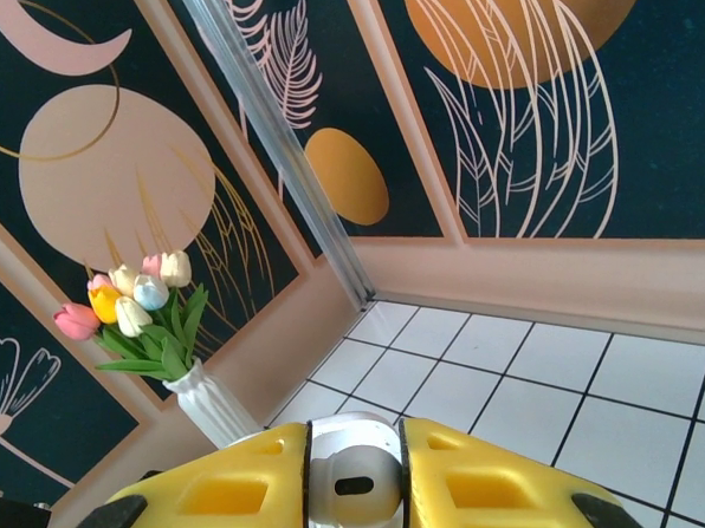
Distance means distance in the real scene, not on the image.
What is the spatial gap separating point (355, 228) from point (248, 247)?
0.193 metres

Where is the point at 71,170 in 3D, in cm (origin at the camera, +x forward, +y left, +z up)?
(59.4, 36.1, 12.0)

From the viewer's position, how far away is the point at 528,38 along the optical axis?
18.19 inches

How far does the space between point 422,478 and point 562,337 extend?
23.45 inches

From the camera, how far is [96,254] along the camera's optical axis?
616 millimetres

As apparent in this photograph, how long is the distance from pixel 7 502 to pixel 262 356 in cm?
64.5

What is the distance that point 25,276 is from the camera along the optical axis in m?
0.563

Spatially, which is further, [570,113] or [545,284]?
[545,284]

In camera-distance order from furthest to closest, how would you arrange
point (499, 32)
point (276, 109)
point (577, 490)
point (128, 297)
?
point (276, 109)
point (128, 297)
point (499, 32)
point (577, 490)

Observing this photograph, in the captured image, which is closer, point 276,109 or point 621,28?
point 621,28

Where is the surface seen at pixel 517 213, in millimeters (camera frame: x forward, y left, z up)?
(601, -211, 65)

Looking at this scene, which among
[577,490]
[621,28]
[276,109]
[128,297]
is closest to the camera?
[577,490]

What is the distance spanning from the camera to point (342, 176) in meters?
0.771

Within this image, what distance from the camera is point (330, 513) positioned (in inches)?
3.12

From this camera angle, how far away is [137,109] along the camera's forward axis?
0.646 m

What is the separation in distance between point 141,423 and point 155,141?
406 mm

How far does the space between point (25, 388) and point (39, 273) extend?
143 millimetres

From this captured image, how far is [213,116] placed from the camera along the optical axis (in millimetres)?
720

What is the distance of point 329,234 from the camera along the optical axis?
86.2cm

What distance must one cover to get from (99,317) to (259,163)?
37.1 cm

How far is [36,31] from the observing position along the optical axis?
1.844 feet

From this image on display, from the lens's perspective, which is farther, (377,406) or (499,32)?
(377,406)

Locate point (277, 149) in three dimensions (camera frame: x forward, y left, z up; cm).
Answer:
(78.1, 12.5, 19.1)
